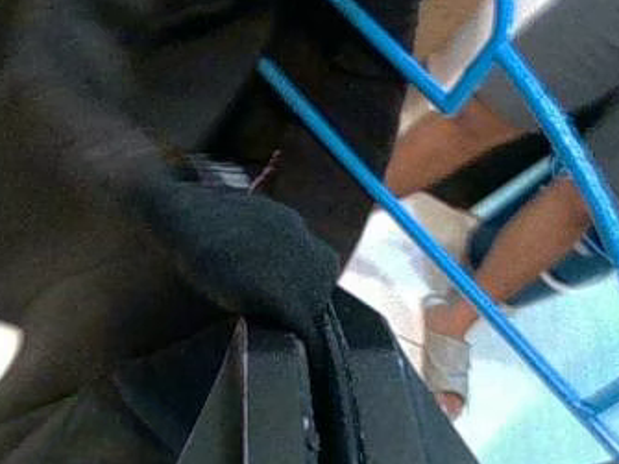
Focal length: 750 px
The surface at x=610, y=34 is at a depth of 43.5 in.
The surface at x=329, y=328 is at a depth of 3.7 in.
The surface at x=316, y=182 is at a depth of 8.5 in.
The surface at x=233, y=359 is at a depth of 3.3 in.
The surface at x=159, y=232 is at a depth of 4.3 in.
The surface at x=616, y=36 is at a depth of 43.4 in.
